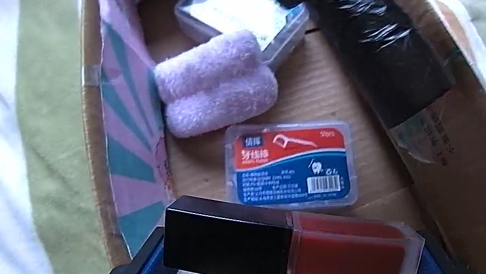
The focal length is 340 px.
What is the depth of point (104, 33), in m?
0.154
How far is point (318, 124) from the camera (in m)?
0.224
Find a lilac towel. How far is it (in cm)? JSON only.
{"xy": [218, 84], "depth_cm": 20.6}
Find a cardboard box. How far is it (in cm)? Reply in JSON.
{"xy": [478, 220], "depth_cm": 17.5}
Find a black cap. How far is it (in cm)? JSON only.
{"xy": [212, 238], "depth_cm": 10.4}
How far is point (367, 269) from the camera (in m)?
0.107
